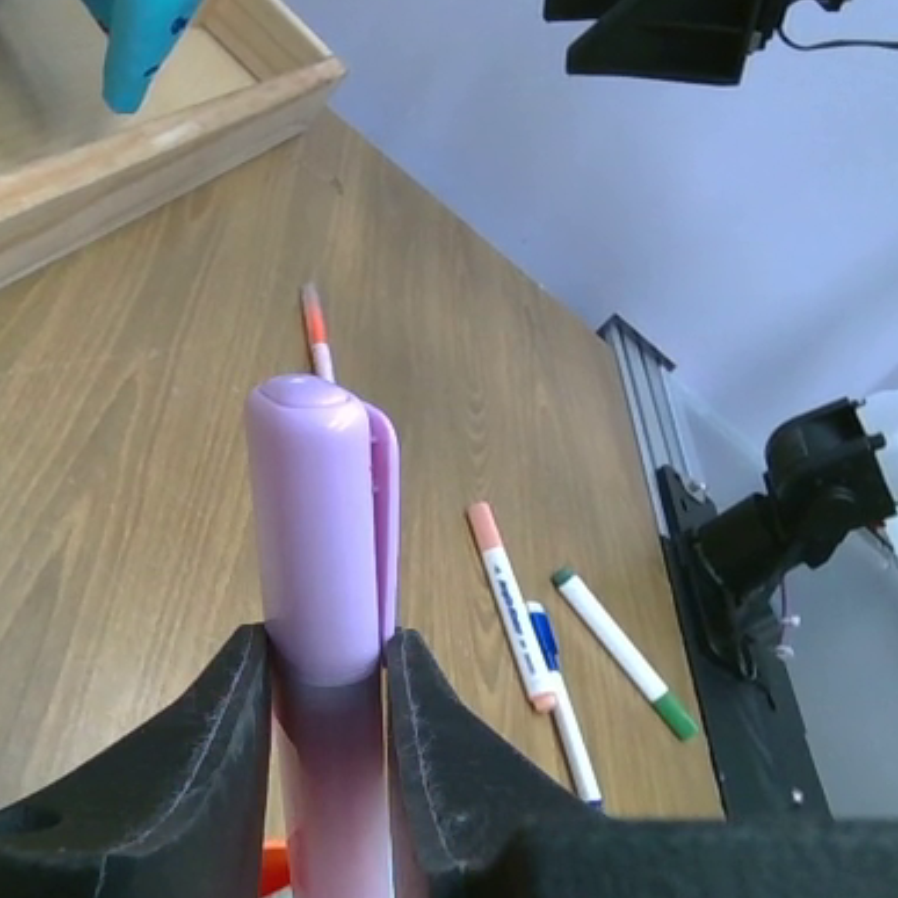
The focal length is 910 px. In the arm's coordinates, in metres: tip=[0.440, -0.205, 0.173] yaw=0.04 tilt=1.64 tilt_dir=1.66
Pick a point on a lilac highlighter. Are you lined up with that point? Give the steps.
Lilac highlighter: pixel (326, 451)
Where the gripper would land if it went straight down: (331, 645)
Offset right in the picture ≈ -0.024 m
Offset up in the picture ≈ 0.000 m
Picture right, in the arm's axes = (cos(yaw), sin(yaw)) = (cos(0.04), sin(0.04)) = (0.999, 0.040)
Picture up, in the arm's axes = (-sin(yaw), cos(yaw)) = (-0.040, 0.999)
Move = offset right * picture right + offset up * picture up = -0.024 * (0.999, 0.040) + 0.000 * (-0.040, 0.999) = (-0.024, -0.001) m
Target = tip + move = (0.440, -0.205) + (-0.024, -0.001) = (0.416, -0.206) m
Length of the move = sqrt((-0.024)^2 + (-0.001)^2) = 0.024 m
Lined up (within 0.02 m)? 0.024 >= 0.02, so no
